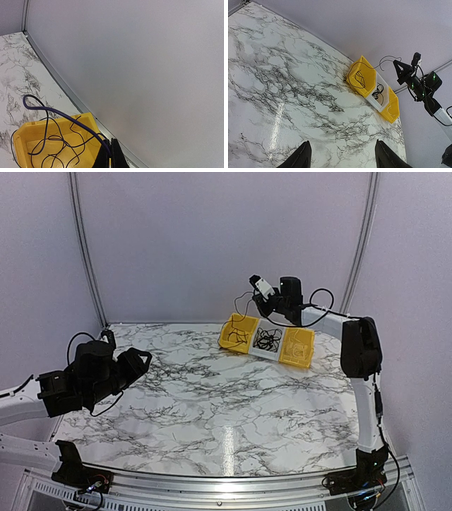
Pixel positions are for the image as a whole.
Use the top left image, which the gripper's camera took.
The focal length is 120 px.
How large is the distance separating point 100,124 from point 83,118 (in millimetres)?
116

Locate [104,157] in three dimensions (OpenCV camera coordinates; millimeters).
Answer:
(-3, 47, 67)

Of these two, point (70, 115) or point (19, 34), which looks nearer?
point (70, 115)

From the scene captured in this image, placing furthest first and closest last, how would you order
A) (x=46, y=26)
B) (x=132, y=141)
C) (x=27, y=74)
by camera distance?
(x=46, y=26) → (x=27, y=74) → (x=132, y=141)

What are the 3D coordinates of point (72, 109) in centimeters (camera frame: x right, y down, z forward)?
(-10.5, 7.6, 32.9)

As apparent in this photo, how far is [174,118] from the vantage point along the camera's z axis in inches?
7.96

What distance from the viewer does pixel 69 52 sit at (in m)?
0.333

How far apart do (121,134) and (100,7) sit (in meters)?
0.317

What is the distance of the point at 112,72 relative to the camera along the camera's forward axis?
0.857ft

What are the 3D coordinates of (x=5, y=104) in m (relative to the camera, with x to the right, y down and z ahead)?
(-0.280, 0.058, 0.240)

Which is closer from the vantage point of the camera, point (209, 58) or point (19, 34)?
point (209, 58)

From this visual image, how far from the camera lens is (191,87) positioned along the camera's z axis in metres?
0.169

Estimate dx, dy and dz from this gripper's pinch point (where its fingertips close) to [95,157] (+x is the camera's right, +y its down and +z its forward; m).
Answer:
(-0.032, 0.116, 0.146)

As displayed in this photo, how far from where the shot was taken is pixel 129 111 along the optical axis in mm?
266

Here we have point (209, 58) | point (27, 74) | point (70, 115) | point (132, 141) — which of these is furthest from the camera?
point (27, 74)

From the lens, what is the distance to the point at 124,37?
0.708 feet

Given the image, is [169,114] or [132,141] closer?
[169,114]

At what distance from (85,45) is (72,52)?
5.7 centimetres

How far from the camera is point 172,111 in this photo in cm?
20.2

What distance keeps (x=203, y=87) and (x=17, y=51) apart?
23.71 inches

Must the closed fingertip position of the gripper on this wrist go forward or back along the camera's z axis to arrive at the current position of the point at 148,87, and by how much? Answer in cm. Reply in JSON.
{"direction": "forward", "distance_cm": 12.7}

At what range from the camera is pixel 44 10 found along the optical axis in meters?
0.360

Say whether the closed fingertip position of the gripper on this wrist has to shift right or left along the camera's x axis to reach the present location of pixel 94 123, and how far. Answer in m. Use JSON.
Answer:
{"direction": "left", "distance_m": 0.031}

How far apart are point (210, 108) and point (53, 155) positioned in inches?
12.84

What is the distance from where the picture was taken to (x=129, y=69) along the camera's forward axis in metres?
0.232

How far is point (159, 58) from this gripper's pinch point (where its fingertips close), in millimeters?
158

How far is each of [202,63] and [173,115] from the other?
109 millimetres
